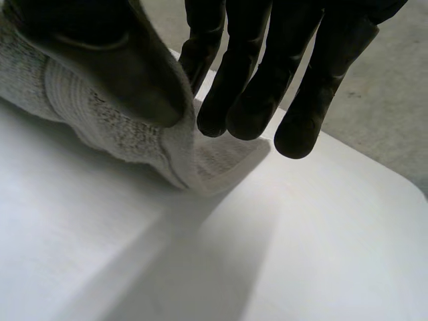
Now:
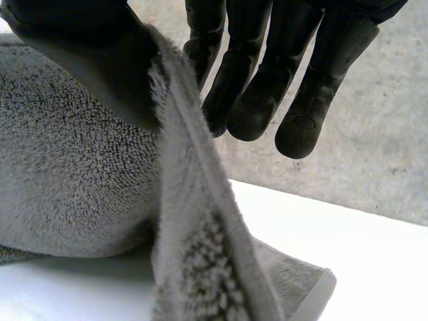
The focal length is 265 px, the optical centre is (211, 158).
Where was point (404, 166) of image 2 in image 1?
[361, 93]
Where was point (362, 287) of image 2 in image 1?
[271, 169]
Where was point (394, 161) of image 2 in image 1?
[354, 85]
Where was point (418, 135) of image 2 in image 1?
[386, 65]
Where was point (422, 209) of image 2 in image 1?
[359, 134]
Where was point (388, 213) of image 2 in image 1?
[331, 131]
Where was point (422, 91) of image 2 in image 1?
[410, 19]
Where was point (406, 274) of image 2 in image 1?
[313, 171]
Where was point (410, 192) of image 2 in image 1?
[356, 117]
